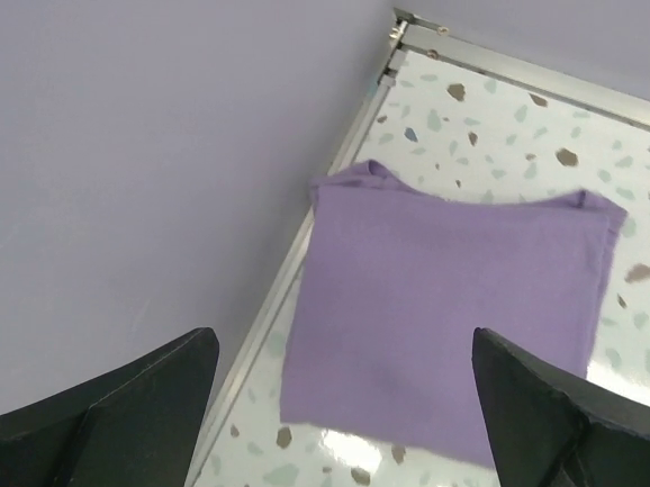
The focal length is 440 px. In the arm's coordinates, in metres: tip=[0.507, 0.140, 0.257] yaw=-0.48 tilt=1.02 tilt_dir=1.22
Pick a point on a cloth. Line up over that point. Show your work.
Cloth: at (411, 269)
Going straight down, the gripper lands at: (413, 338)
Error right in the picture ~ -0.001 m
Error up in the picture ~ 0.060 m
Picture right, in the arm's axes = (cos(yaw), sin(yaw)) = (cos(-0.48), sin(-0.48)) = (0.887, -0.462)
Picture up, in the arm's axes = (-sin(yaw), cos(yaw)) = (0.462, 0.887)
Move = error right * picture right + error up * picture up = -0.001 * (0.887, -0.462) + 0.060 * (0.462, 0.887) = (0.027, 0.054) m
Target = tip + move = (0.507, 0.140) + (0.027, 0.054) = (0.534, 0.194) m
Length of the move = sqrt(0.027**2 + 0.054**2) = 0.060 m
Lined up already (within 0.02 m)? 0.060 >= 0.02, so no
